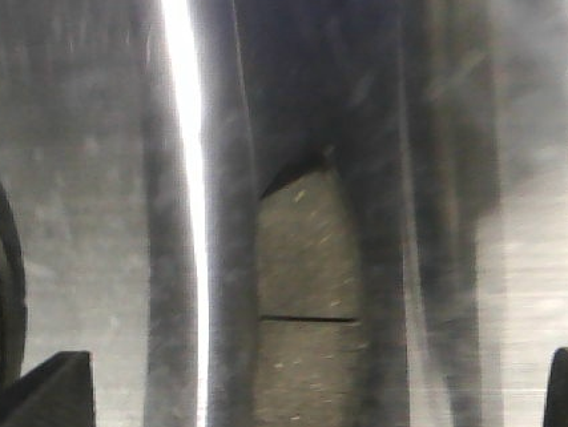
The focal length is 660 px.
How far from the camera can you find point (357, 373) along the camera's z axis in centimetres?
22.0

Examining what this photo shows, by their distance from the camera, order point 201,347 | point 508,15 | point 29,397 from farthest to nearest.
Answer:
point 201,347 → point 508,15 → point 29,397

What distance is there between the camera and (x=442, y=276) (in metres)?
0.22

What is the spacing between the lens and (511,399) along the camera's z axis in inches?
8.66

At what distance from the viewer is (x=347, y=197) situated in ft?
0.75

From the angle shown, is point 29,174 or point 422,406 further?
point 29,174

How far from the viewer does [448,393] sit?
22.3 cm

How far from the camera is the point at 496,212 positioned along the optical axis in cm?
22.1

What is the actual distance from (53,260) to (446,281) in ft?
0.47

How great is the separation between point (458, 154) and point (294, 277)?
7.0cm

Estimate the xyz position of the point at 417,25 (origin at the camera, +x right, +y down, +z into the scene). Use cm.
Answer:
(4.5, -6.4, 22.5)

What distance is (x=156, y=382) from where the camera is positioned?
243 mm

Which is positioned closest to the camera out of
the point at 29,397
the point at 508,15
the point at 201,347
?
the point at 29,397

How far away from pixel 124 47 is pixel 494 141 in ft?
0.45

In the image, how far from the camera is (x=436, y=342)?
0.22 meters

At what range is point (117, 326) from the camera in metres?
0.25

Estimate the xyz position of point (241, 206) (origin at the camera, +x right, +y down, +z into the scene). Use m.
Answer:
(-0.015, -0.002, 0.236)

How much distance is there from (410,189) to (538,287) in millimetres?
55

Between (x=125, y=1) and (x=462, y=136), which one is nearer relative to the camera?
(x=462, y=136)

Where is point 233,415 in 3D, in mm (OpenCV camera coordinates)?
(-18, 72, 234)

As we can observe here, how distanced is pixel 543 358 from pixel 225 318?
0.11 meters

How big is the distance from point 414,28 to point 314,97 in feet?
0.14

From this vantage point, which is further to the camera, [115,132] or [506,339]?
[115,132]
